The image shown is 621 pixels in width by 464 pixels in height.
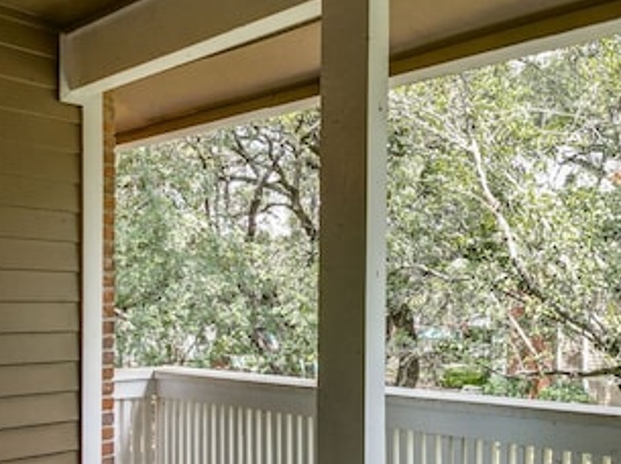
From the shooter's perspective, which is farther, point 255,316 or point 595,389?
point 255,316

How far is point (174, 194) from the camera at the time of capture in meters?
8.21

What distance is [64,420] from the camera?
124 inches

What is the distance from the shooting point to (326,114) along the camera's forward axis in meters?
2.09

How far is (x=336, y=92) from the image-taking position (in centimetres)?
208

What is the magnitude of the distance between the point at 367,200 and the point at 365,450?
722 mm

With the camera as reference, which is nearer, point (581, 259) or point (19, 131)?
point (19, 131)

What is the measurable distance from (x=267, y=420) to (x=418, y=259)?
3.59 meters

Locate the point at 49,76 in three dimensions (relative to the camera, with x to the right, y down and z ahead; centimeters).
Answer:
(-112, -67, 326)

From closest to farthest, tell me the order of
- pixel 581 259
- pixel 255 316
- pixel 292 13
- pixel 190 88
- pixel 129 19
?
pixel 292 13
pixel 129 19
pixel 190 88
pixel 581 259
pixel 255 316

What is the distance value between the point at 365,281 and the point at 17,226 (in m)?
1.78

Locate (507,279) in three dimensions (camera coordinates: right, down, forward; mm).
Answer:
(1729, 419, 5858)

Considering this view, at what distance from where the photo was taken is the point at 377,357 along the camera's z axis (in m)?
1.98

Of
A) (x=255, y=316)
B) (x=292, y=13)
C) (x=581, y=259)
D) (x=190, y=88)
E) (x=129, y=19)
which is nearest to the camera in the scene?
(x=292, y=13)

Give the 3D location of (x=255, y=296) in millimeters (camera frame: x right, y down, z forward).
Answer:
(-606, 755, 8079)

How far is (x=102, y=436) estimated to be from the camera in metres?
3.29

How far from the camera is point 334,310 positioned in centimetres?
204

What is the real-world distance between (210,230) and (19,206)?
16.7 ft

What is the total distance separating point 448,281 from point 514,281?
0.63 metres

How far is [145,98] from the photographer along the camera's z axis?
4061mm

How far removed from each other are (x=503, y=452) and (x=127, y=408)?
6.85ft

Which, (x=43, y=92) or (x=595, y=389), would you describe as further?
(x=595, y=389)

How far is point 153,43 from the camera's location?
2.78 metres
